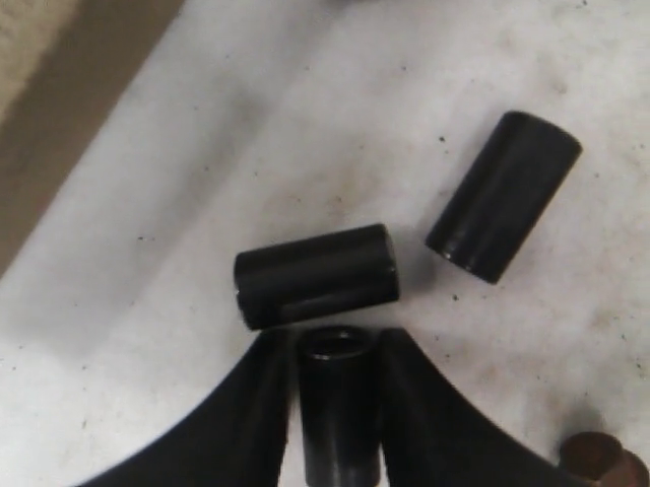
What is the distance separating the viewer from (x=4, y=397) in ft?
0.43

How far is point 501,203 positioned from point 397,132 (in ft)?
0.10

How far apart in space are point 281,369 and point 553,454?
0.270 ft

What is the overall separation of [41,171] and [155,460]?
0.215 ft

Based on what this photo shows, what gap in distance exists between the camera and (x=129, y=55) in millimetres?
105

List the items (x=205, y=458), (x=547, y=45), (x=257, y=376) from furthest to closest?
(x=547, y=45)
(x=257, y=376)
(x=205, y=458)

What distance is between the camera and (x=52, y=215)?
12.3 centimetres

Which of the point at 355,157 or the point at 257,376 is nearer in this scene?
the point at 257,376

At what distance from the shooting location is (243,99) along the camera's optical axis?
11.8cm

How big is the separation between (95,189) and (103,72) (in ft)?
0.11

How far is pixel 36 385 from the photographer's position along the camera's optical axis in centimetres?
13.1

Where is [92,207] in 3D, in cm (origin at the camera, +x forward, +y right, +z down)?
(12.3, -5.7, -0.4)

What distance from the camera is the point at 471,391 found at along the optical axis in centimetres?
13.0

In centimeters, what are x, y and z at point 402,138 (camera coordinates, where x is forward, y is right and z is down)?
(11.9, 1.8, -2.0)

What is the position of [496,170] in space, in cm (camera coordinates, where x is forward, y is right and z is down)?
(10.5, 3.6, -1.1)

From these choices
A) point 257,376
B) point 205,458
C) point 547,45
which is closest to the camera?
point 205,458

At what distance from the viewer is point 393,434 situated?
99 millimetres

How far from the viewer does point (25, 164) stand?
94mm

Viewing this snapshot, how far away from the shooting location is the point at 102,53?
9.3 centimetres

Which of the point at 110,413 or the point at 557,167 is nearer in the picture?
the point at 557,167

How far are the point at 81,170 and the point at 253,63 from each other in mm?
49

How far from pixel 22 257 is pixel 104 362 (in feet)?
0.11

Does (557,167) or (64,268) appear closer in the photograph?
(557,167)
